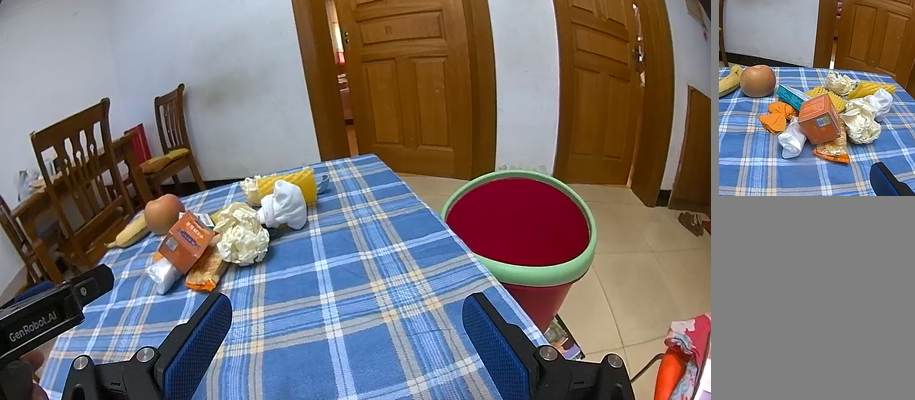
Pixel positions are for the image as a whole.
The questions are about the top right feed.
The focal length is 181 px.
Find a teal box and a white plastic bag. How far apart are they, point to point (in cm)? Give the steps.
Teal box: pixel (790, 96), depth: about 31.2 cm
White plastic bag: pixel (793, 141), depth: about 23.4 cm
Offset in the image plane: about 6.5 cm
Depth offset = 31.2 - 23.4 = 7.8 cm
Distance = sqrt(offset in the image plane^2 + depth offset^2) = sqrt(6.5^2 + 7.8^2) = 10.2 cm
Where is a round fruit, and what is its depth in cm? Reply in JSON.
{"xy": [758, 81], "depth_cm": 33.2}
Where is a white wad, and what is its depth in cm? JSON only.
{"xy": [881, 100], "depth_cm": 29.0}
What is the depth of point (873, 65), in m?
1.605
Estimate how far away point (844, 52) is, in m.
1.728
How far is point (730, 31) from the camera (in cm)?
173.1
